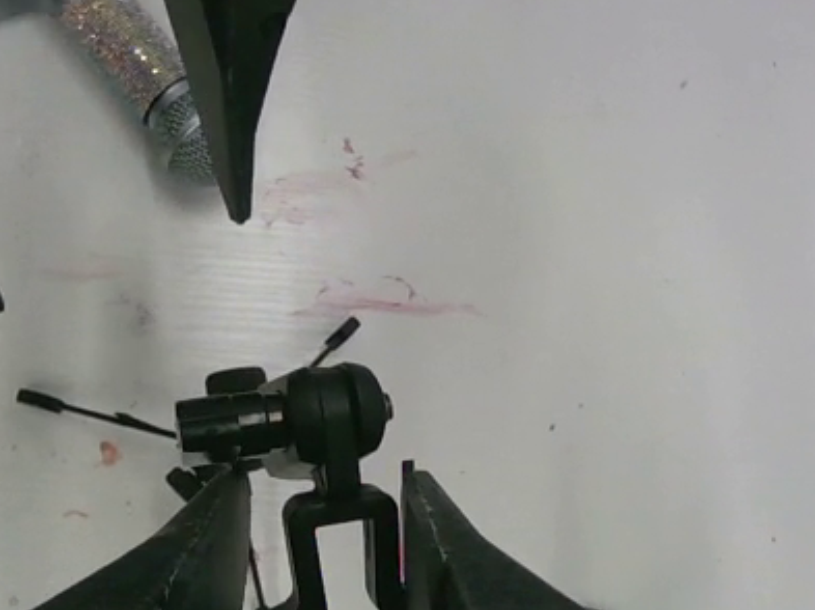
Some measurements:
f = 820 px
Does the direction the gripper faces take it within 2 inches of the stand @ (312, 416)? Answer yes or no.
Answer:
Yes
